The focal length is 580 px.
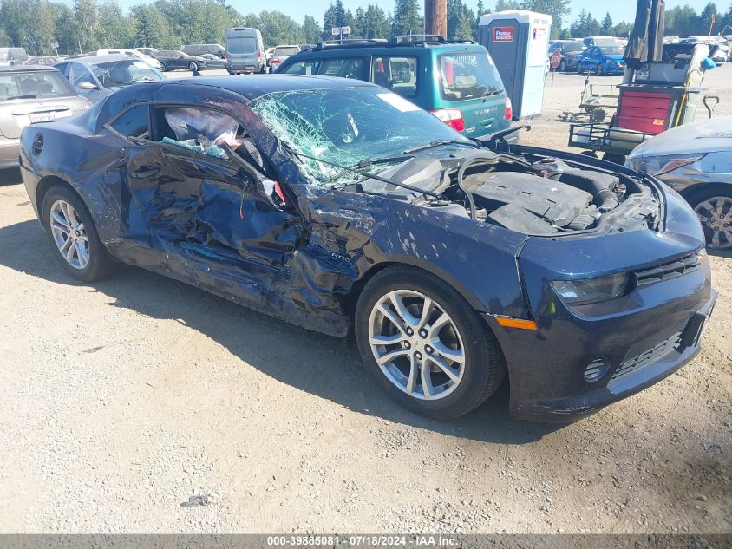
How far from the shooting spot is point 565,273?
242cm

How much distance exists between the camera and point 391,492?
8.14 ft

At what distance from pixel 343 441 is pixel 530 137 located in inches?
384

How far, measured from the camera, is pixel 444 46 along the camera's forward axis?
7003 mm

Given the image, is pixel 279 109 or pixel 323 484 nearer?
pixel 323 484

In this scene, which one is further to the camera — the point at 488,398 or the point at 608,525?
the point at 488,398

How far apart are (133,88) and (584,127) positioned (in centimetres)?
550

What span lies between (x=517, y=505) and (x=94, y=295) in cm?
354

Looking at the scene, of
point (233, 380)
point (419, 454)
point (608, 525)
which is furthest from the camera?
point (233, 380)

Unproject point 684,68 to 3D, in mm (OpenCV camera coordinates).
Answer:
(4486, -2892, 8090)

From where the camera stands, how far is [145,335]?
3.84 meters

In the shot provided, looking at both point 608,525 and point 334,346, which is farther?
point 334,346

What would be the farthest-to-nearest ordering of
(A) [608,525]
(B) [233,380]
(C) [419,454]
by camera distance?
1. (B) [233,380]
2. (C) [419,454]
3. (A) [608,525]

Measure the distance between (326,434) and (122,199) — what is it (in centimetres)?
248

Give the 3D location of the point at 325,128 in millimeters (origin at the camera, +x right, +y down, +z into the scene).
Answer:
(-254, -920, 3631)

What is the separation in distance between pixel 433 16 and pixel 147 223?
973cm

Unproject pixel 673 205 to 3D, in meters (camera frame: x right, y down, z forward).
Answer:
(1.75, -0.39, 3.27)

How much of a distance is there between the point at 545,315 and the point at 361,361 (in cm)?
137

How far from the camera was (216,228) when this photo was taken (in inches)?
146

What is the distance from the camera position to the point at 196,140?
381 cm

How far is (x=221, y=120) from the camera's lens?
3.71 metres

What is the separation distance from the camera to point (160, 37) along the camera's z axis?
6271cm

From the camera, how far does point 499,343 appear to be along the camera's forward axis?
258cm
